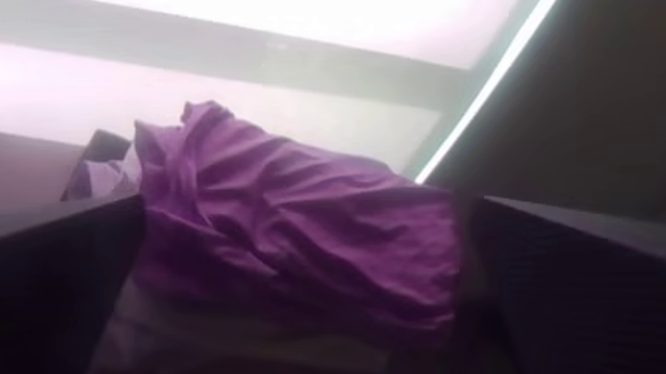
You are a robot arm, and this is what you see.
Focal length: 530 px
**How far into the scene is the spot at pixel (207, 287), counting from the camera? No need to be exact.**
Roughly 427 millimetres from the viewpoint.

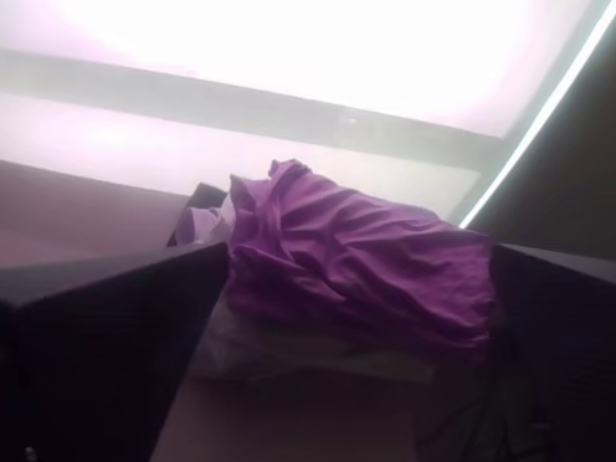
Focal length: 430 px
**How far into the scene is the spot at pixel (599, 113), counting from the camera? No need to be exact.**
Roughly 719 millimetres from the viewpoint.

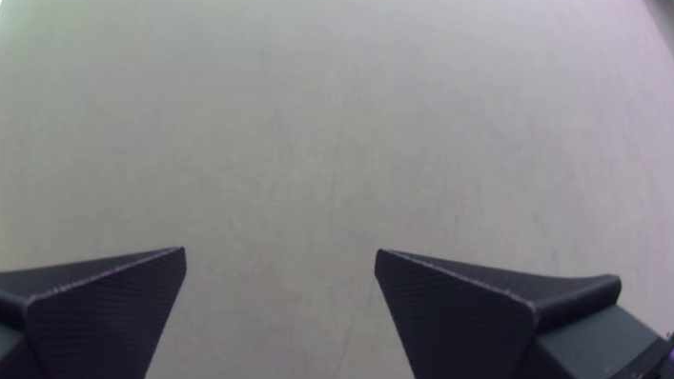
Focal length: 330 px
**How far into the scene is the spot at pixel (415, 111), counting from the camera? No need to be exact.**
Roughly 192 millimetres from the viewpoint.

